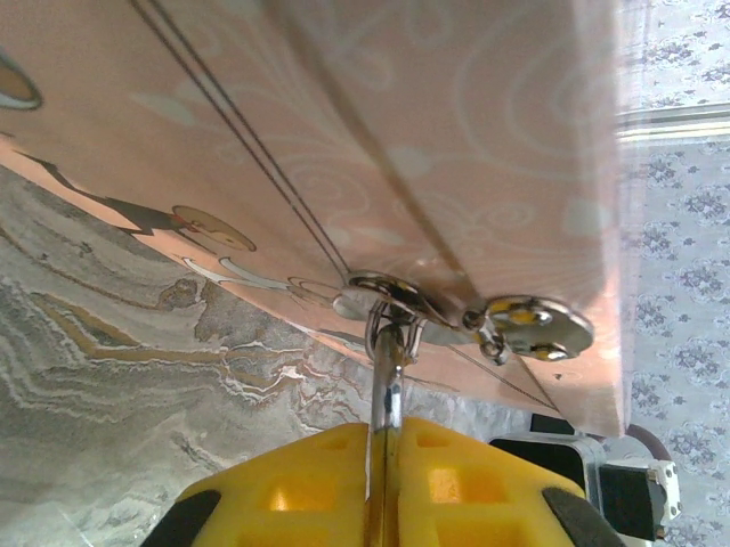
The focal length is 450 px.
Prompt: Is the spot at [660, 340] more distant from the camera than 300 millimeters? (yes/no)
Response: yes

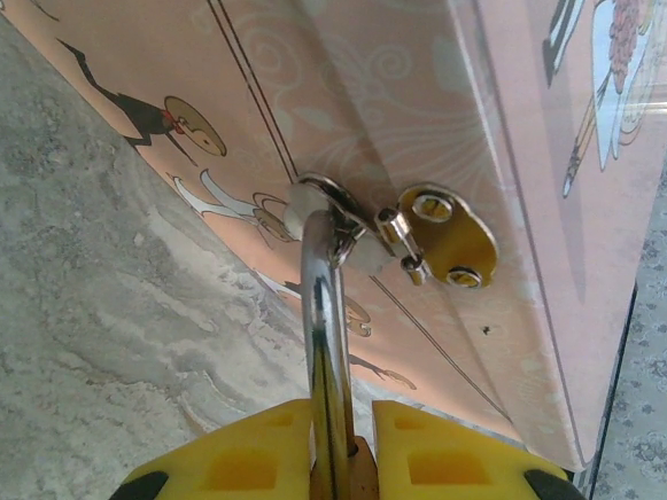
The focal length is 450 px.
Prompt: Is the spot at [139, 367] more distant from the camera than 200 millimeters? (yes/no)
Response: no

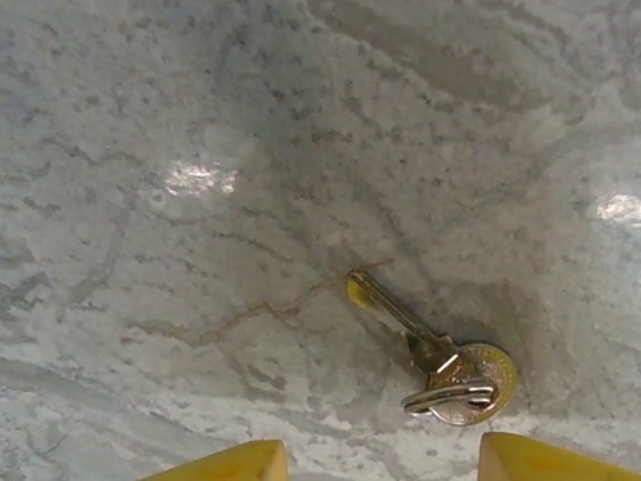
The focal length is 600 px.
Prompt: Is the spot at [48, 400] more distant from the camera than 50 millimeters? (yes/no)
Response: yes

